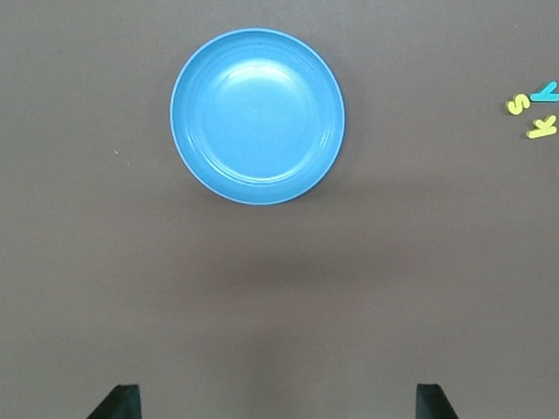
the blue plate at 258,117 camera distance - 22in.
the spot at 488,266 z distance from camera - 23in.
distance the spot at 488,266 to the blue plate at 258,117 - 14in.
the spot at 96,394–the spot at 271,212 distance - 15in.
the spot at 471,35 depth (from camera) - 20in.
the spot at 271,212 z distance from camera - 23in.
